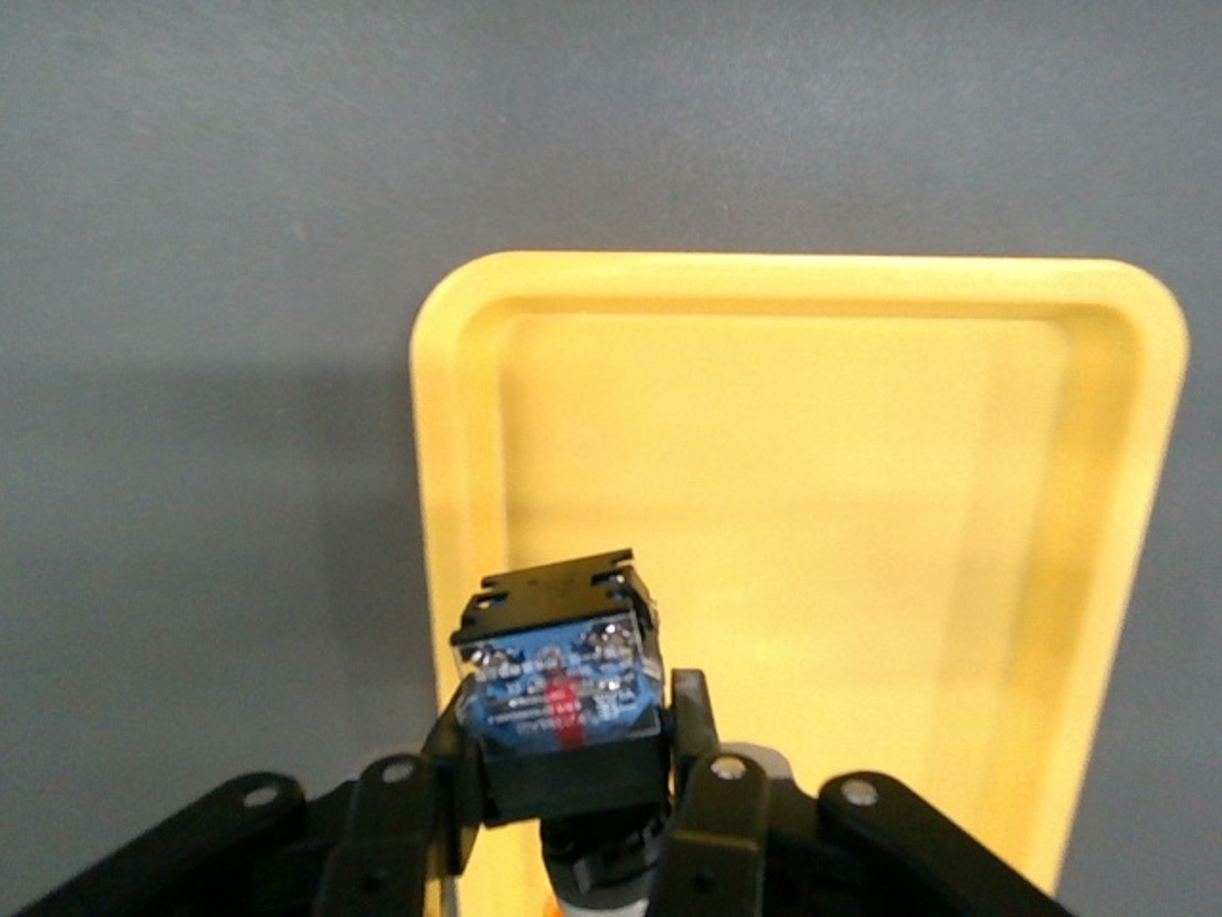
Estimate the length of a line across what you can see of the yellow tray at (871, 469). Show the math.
Actual size ≈ 27.4 cm
Opposite edges: (414, 411), (1130, 587)
Size in pixels = √((1130 - 414)² + (587 - 411)²) = 737 px
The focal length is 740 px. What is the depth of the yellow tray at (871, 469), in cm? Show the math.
Depth = focal length · actual size / size in pixels = 740 · 27.4 / 737 = 27.5 cm
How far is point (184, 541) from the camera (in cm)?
30.4
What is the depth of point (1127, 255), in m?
0.271
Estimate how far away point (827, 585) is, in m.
0.308
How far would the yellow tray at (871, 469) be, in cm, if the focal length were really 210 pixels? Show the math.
Depth = focal length · actual size / size in pixels = 210 · 27.4 / 737 = 7.8 cm
